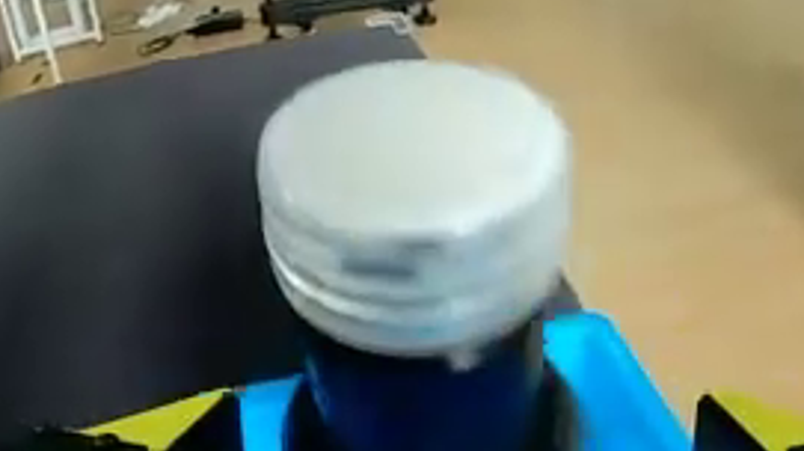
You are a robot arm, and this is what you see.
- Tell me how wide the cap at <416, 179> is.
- Approx. 35 millimetres
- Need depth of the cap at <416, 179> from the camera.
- Approx. 68 millimetres
